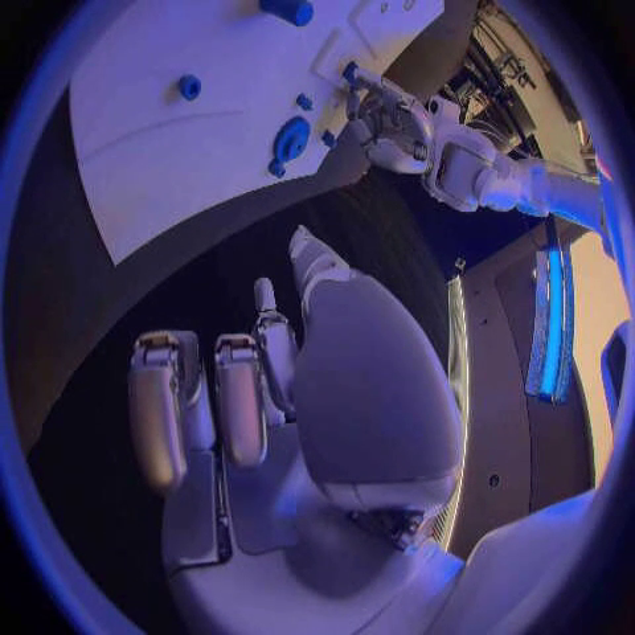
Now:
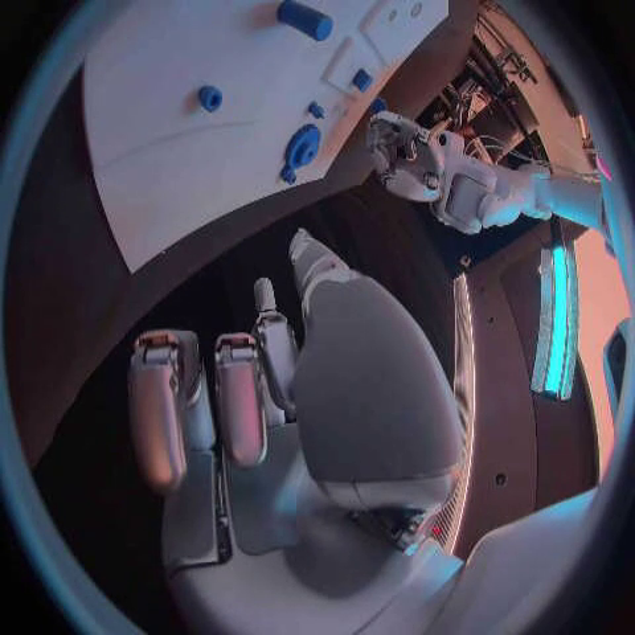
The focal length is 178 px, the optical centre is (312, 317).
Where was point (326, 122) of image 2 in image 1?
[315, 115]
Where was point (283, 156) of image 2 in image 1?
[271, 149]
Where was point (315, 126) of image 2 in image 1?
[304, 119]
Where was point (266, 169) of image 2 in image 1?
[254, 162]
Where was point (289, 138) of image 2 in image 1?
[276, 130]
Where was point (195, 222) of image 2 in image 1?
[180, 214]
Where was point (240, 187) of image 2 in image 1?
[226, 179]
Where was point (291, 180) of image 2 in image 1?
[280, 174]
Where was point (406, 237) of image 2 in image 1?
[401, 239]
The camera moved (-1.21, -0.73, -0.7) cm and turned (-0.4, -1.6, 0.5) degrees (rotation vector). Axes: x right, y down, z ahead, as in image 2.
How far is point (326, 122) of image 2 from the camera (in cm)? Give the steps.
Match in image 1: (315, 115)
Lens distortion: too large to triangulate
Depth by eye: about 20.7 cm
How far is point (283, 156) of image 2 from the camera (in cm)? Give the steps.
Match in image 1: (271, 149)
Lens distortion: too large to triangulate
Depth by eye: about 21.1 cm
